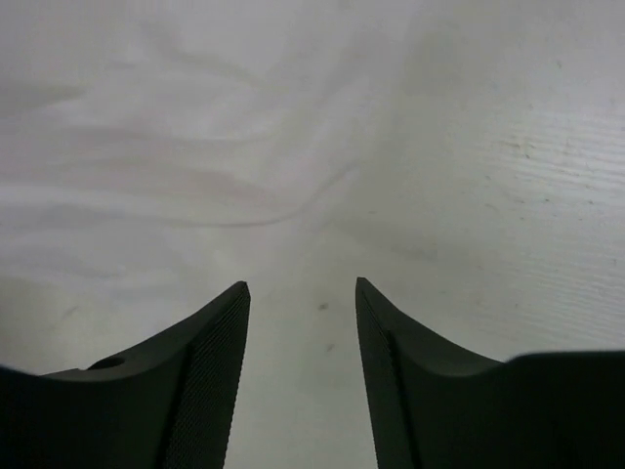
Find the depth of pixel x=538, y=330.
~21.3 cm
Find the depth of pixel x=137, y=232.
~34.7 cm
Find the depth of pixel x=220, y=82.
~30.2 cm
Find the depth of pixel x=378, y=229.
~25.0 cm
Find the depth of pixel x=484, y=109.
~22.1 cm
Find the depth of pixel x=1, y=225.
~44.4 cm
